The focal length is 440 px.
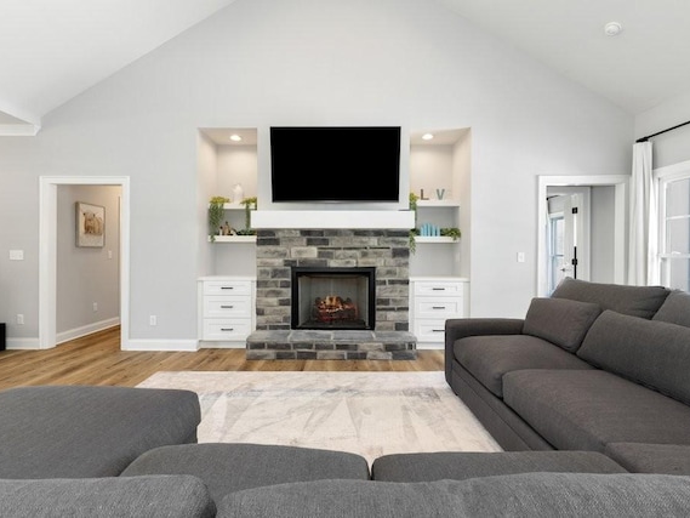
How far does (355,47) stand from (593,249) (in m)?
4.04

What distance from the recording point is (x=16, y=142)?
496 cm

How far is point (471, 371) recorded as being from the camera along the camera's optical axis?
2916mm

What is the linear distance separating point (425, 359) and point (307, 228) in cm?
191

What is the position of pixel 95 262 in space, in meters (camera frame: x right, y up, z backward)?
(-3.51, -0.05, -6.16)

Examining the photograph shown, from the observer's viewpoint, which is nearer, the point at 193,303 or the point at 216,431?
the point at 216,431

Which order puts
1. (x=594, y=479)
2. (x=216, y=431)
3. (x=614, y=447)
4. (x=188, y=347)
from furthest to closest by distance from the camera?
(x=188, y=347) > (x=216, y=431) > (x=614, y=447) > (x=594, y=479)

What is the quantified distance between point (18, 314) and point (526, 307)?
5773mm

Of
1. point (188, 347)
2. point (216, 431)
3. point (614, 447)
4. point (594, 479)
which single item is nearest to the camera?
point (594, 479)

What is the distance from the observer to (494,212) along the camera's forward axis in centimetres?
509

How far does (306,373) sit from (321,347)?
0.62 metres

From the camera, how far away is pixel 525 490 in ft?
1.97

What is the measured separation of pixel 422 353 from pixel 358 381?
139 centimetres

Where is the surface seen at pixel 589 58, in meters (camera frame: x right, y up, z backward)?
(2.50, 2.04, -4.59)

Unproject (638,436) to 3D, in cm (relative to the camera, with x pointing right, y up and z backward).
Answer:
(100, -60, -153)

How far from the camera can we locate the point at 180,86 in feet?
16.5

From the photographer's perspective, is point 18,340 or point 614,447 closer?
point 614,447

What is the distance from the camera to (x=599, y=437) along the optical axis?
154cm

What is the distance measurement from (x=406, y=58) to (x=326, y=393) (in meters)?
3.81

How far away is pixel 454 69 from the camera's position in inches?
200

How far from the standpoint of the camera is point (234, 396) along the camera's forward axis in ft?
10.8

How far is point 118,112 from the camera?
16.4ft
